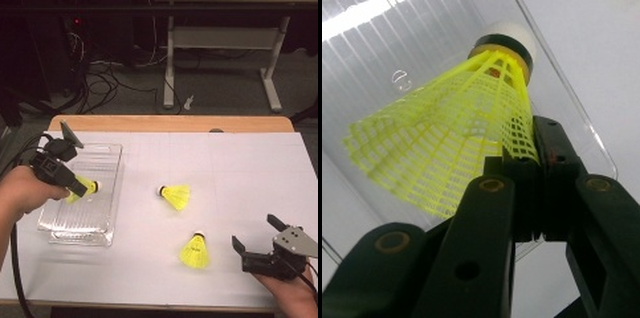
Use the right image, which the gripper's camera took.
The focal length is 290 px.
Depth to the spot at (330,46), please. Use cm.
21.0 centimetres.

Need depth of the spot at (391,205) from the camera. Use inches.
9.0 inches.

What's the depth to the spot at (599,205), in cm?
6.8 centimetres.

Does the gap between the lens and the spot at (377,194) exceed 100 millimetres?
Yes.

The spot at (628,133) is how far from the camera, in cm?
25.0 centimetres.

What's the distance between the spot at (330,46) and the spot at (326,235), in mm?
135 millimetres.

